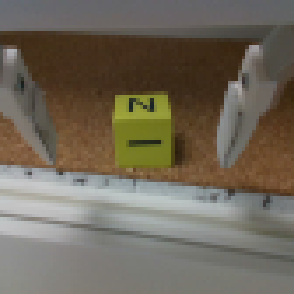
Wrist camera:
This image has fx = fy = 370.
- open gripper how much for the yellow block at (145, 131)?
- About 3 cm.
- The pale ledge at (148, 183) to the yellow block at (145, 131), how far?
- About 3 cm.
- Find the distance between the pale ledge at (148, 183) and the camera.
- About 22 cm.
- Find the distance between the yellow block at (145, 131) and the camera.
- About 21 cm.
